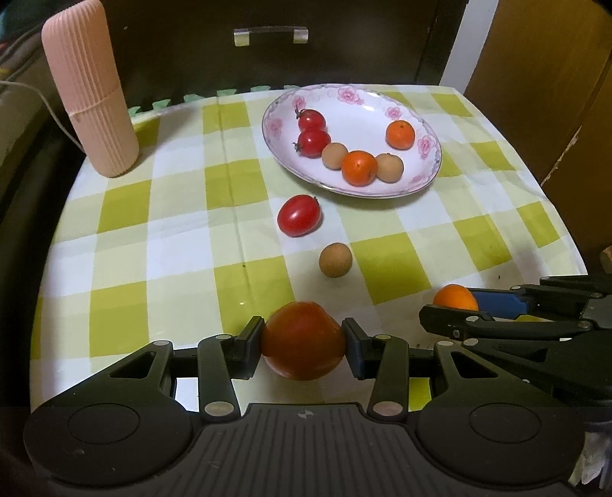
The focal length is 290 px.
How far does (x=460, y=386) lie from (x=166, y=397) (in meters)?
0.077

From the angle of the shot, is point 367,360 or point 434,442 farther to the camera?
point 367,360

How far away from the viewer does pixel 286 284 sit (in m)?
0.211

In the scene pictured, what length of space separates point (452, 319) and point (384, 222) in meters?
0.121

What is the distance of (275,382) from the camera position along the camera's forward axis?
0.575 ft

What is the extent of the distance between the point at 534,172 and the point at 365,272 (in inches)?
29.49

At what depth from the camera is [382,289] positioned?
0.712 ft

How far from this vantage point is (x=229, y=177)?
0.257m

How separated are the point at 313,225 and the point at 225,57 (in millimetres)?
262

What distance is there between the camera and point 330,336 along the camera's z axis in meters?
0.128

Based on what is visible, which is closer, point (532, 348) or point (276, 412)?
point (276, 412)

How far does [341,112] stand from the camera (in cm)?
30.5

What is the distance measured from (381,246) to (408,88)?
294mm

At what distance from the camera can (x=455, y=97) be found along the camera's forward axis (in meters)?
0.366

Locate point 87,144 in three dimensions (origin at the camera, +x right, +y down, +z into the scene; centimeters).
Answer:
(-20.8, -10.9, 19.7)

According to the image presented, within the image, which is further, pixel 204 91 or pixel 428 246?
pixel 204 91

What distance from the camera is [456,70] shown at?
0.712 m

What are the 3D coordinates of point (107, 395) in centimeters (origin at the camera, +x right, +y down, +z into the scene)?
(-5.2, 3.6, 5.5)

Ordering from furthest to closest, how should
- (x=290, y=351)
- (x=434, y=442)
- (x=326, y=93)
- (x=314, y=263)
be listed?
(x=326, y=93) → (x=314, y=263) → (x=290, y=351) → (x=434, y=442)

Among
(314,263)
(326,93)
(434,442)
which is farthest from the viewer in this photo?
(326,93)

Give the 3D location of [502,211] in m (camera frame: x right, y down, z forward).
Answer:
(0.226, -0.054, 0.268)

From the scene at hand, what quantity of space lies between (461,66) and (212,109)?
0.880m

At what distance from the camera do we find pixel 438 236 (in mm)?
246
